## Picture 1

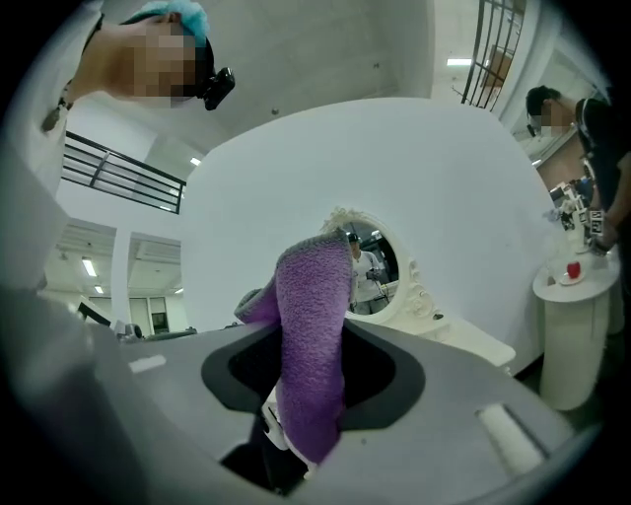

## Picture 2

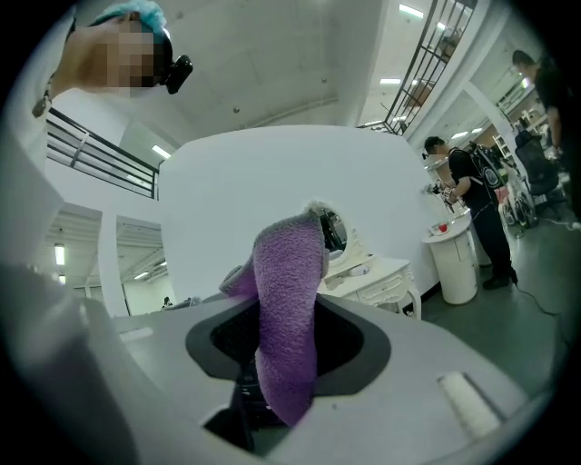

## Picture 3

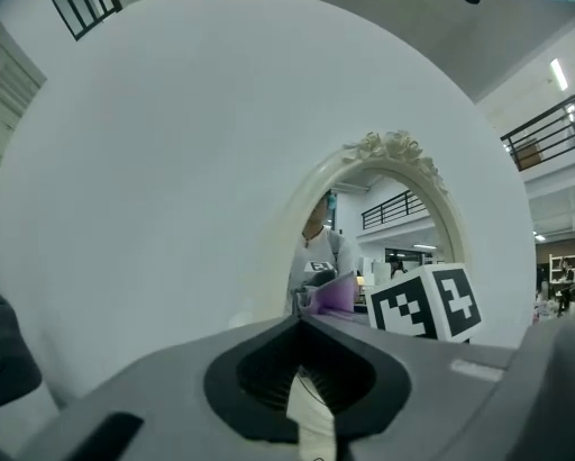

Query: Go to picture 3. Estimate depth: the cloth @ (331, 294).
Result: Around 234 millimetres
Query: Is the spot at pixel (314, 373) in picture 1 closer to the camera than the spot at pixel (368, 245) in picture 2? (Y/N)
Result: Y
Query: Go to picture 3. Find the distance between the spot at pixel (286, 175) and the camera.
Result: Around 292 millimetres
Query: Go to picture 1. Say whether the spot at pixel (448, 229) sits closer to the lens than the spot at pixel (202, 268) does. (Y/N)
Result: Y
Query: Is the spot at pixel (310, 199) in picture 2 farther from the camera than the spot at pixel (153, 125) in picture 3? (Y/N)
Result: Y
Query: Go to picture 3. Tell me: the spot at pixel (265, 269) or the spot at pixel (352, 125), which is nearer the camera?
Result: The spot at pixel (265, 269)
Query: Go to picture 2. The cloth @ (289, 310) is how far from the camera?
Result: Around 85 millimetres
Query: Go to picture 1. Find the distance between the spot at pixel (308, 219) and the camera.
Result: Around 1002 millimetres
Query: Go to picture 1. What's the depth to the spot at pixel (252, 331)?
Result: Around 78 millimetres
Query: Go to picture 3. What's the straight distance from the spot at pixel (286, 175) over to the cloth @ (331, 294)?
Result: Around 208 millimetres
